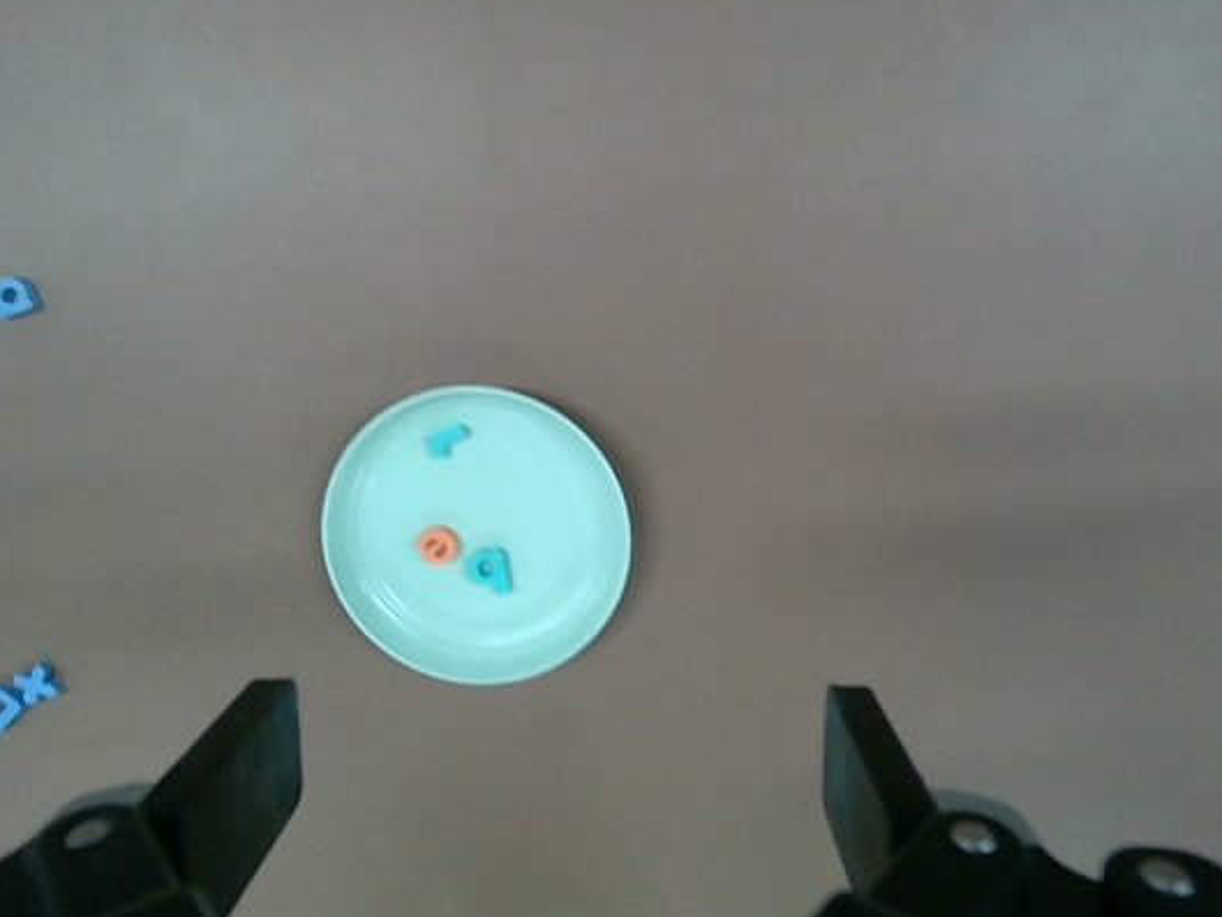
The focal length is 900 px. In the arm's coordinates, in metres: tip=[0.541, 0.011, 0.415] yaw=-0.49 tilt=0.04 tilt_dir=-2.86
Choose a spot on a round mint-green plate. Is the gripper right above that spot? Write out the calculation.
Round mint-green plate: pixel (523, 486)
Spot straight below the gripper: (624, 379)
Gap right in the picture ~ -0.068 m
Gap up in the picture ~ -0.069 m
Picture right, in the arm's axes = (cos(yaw), sin(yaw)) = (cos(-0.49), sin(-0.49)) = (0.882, -0.471)
Picture up, in the arm's axes = (-sin(yaw), cos(yaw)) = (0.471, 0.882)
Move = gap right * picture right + gap up * picture up = -0.068 * (0.882, -0.471) + (-0.069) * (0.471, 0.882) = (-0.092, -0.029) m
Goal = tip + move = (0.541, 0.011) + (-0.092, -0.029) = (0.449, -0.018) m
Distance to move = sqrt((-0.092)**2 + (-0.029)**2) = 0.096 m
Lined up (within 0.02 m)? 0.096 >= 0.02, so no
